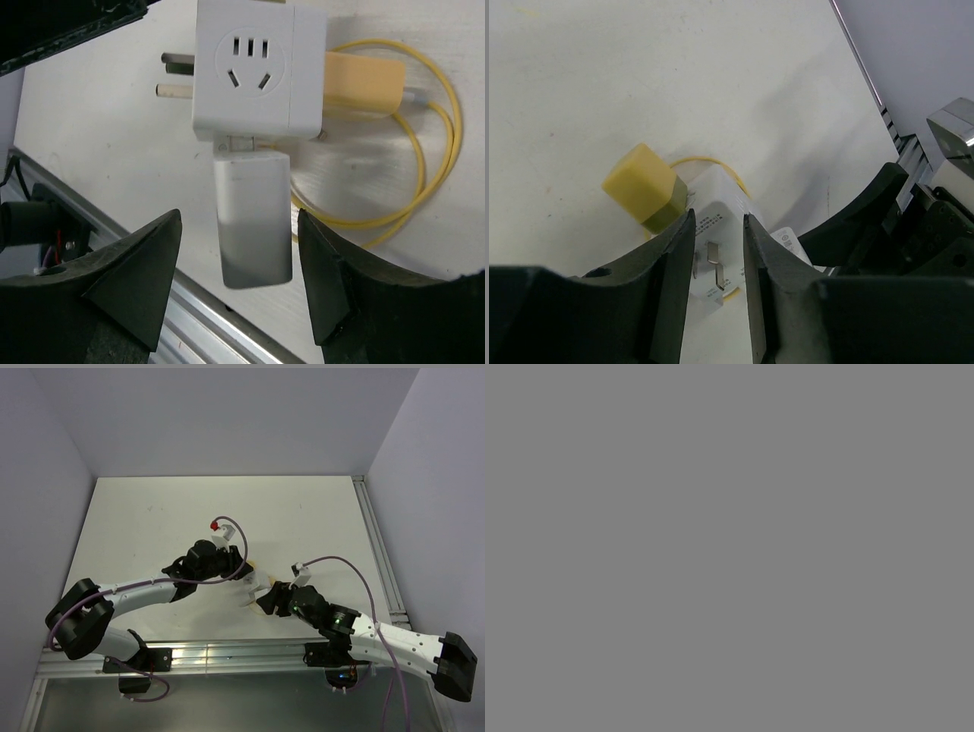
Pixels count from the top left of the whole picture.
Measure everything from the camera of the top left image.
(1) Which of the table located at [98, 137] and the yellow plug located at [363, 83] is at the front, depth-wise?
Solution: The yellow plug.
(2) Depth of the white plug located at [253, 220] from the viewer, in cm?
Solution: 12.9 centimeters.
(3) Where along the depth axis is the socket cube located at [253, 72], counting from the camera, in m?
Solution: 0.125 meters.
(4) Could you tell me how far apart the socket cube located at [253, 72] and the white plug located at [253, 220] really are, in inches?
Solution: 2.5 inches.
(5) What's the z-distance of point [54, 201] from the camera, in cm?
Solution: 44.5 centimeters.
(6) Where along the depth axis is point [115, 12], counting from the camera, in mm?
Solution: 116 millimeters.
